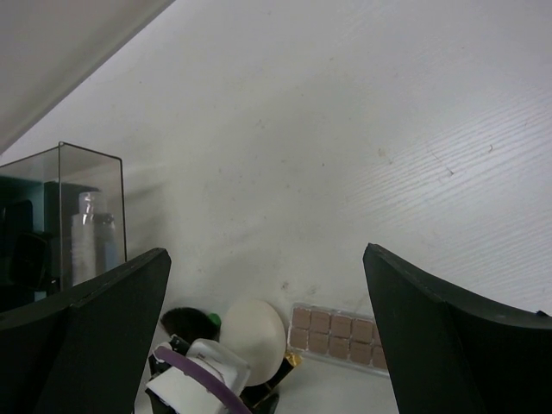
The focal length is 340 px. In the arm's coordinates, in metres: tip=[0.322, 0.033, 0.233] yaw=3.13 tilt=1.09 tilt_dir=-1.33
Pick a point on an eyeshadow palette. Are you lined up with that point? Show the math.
Eyeshadow palette: pixel (332, 335)
Going straight down, the gripper lands at: (369, 258)
Error right in the image ≈ -0.038 m
Error up in the image ≈ -0.074 m
Image right, in the arm's axes = (cos(yaw), sin(yaw)) = (cos(3.13), sin(3.13)) = (-1.000, 0.012)
Image up, in the arm's axes = (-sin(yaw), cos(yaw)) = (-0.012, -1.000)
Move = error right × image right + error up × image up = -0.038 × (-1.000, 0.012) + (-0.074) × (-0.012, -1.000) = (0.039, 0.074) m
New position = tip + move = (0.322, 0.033) + (0.039, 0.074) = (0.361, 0.107) m
Length of the move = √(0.039² + 0.074²) = 0.084 m
Lined up (within 0.02 m)? 0.084 ≥ 0.02, so no
